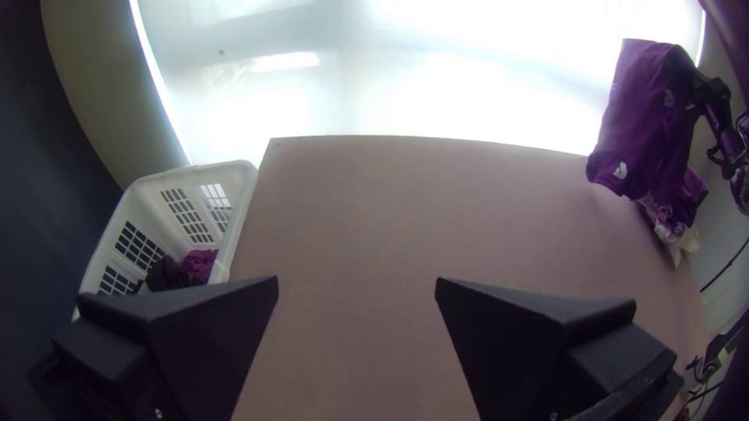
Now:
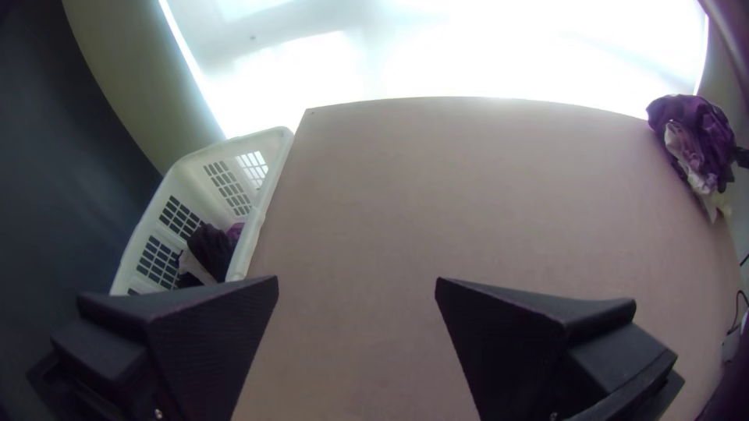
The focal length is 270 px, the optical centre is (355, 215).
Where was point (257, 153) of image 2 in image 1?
[217, 186]
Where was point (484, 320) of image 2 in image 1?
on the gripper
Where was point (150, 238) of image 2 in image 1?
[106, 269]
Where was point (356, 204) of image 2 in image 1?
[325, 265]
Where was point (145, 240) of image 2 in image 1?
[102, 271]
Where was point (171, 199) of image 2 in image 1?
[127, 225]
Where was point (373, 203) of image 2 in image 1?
[344, 265]
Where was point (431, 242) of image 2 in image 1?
[404, 311]
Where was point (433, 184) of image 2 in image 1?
[406, 245]
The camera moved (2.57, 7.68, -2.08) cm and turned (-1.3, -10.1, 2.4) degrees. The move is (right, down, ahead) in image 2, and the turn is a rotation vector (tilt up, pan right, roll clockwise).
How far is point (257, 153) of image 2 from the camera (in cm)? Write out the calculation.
Match in image 1: (217, 186)
Lens distortion: too large to triangulate
Depth by eye ≈ 57.0 cm
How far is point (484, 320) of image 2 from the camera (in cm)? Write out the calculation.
Match in image 1: it moves with the camera, so can't triangulate
Depth by eye ≈ 7.1 cm
